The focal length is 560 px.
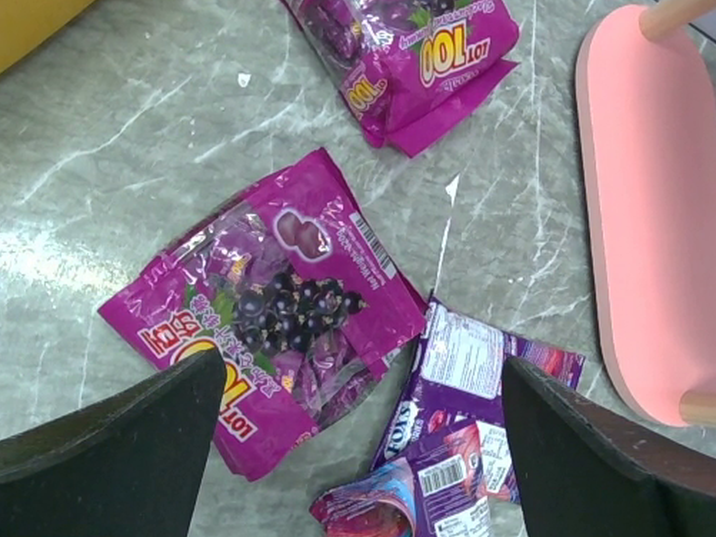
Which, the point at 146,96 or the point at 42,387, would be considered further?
the point at 146,96

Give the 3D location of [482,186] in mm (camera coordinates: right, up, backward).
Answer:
(103, 68, -463)

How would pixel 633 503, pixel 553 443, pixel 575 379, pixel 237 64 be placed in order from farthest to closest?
pixel 575 379 > pixel 237 64 > pixel 553 443 > pixel 633 503

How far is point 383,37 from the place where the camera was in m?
0.36

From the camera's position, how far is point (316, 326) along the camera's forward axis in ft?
1.11

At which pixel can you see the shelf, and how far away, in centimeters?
[656,210], 50.3 centimeters

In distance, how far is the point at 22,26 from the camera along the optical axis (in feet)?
0.98

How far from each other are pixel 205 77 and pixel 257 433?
0.23 m

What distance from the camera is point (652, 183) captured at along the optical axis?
0.50 metres

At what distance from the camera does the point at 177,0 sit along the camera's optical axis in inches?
15.02

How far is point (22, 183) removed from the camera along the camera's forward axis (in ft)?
1.09

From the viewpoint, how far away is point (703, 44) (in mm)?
611

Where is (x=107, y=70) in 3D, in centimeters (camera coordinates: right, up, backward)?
(-15.5, 12.2, -35.8)

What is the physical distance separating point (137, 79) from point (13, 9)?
93 mm

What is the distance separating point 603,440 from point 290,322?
25.8 centimetres

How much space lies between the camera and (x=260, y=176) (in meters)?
0.39

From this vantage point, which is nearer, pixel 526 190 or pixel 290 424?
pixel 290 424

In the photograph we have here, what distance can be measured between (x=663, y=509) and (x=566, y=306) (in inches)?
17.63
